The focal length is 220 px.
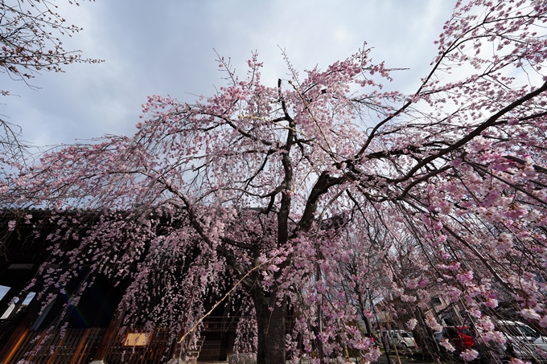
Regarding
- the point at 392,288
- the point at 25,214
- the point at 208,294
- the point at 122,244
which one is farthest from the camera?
the point at 208,294

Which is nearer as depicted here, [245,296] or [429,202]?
[429,202]

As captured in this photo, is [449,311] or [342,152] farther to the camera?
[342,152]

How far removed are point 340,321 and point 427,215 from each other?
1.62 metres

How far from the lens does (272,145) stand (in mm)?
5551

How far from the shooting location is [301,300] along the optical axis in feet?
9.85

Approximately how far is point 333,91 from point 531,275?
182 inches

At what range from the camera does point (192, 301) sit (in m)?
5.10

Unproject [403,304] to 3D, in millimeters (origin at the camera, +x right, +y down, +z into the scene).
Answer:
(1577, 1485, 2691)

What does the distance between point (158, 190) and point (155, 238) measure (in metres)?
2.29

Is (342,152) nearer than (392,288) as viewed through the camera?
No

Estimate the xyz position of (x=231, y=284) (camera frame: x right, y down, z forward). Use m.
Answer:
(-1.34, 3.26, 7.02)

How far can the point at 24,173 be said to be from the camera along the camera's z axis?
4340 millimetres

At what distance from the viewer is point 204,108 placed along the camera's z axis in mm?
5023

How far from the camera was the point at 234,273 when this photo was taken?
6016 mm

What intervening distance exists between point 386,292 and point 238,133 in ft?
16.6

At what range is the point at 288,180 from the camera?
17.7ft

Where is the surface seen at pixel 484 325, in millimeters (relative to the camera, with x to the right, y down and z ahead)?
(1838, 1254, 1930)

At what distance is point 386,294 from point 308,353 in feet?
10.5

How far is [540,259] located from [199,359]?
885 cm

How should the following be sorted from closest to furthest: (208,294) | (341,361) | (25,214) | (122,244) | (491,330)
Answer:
(491,330) → (341,361) → (25,214) → (122,244) → (208,294)

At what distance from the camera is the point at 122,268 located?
237 inches

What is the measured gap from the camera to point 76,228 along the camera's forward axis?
5.91 meters
